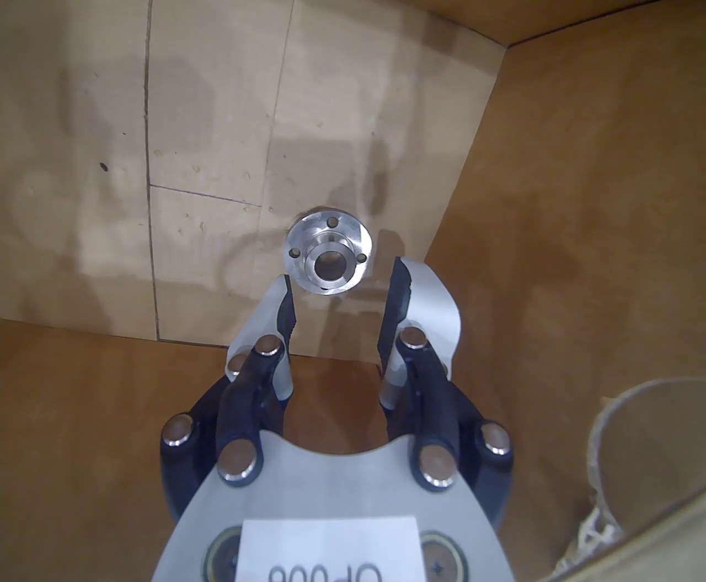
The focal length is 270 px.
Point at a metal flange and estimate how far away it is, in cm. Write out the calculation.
Position in the image: (329, 257)
Opposite edges: (283, 252), (371, 252)
Span in pixels = 371 − 283 = 88 px
True span ≈ 5.5 cm
Depth = focal length × true span ÷ span in pixels = 270 × 5.5 ÷ 88 = 16.9 cm
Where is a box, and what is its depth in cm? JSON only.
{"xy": [551, 192], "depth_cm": 9.9}
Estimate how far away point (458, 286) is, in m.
0.149
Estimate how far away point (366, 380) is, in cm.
21.1
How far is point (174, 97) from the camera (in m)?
0.125
